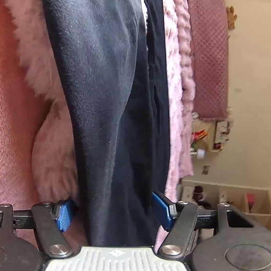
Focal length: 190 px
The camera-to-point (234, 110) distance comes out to 2.29 metres.
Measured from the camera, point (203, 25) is 1.72 metres away.
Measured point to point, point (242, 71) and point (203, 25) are 0.79 metres apart.
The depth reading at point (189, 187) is 2.99 metres.
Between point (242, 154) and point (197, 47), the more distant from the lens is point (242, 154).
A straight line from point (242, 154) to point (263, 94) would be 0.92 metres long.
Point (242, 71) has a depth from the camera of 2.06 metres.
